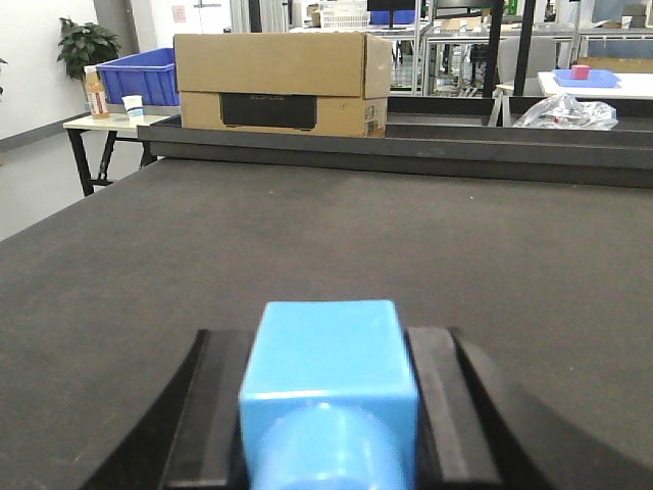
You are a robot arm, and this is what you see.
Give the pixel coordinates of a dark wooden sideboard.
I can't find the dark wooden sideboard in this picture.
Estimate the distance between the camera and the cup near [132, 102]. No need to be exact. Reply in plain English.
The range from the camera to the cup near [132, 102] is 180 cm.
Say how far the spot at pixel [309, 88] is from the spot at pixel [362, 348]. No need to be exact. Reply in plain English.
The actual distance between the spot at pixel [309, 88] and the spot at pixel [362, 348] is close to 106 cm.
Locate the light blue block with one point.
[329, 363]
